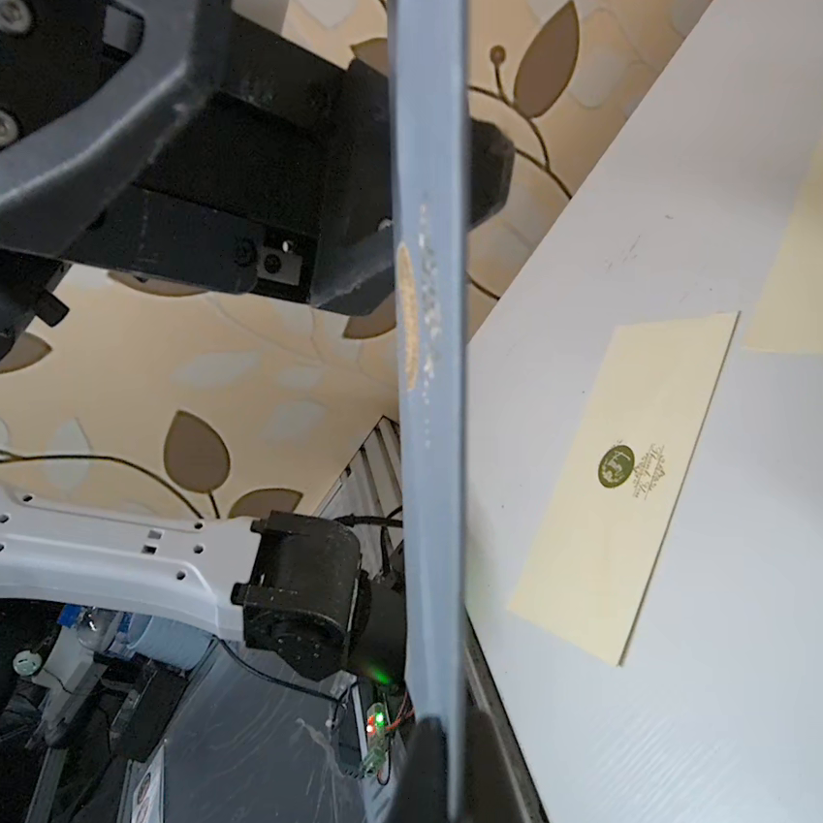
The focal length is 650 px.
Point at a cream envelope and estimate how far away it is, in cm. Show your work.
Pixel: (585, 577)
Opposite edges: (563, 638), (674, 321)
Size in pixels = √((674 − 563)² + (638 − 321)²) = 336 px
Real size ≈ 21.6 cm
Distance from the camera = focal length × real size ÷ size in pixels = 650 × 21.6 ÷ 336 = 41.8 cm
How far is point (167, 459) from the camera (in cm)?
74.5
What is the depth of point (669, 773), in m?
0.316
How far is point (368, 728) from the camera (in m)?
0.488
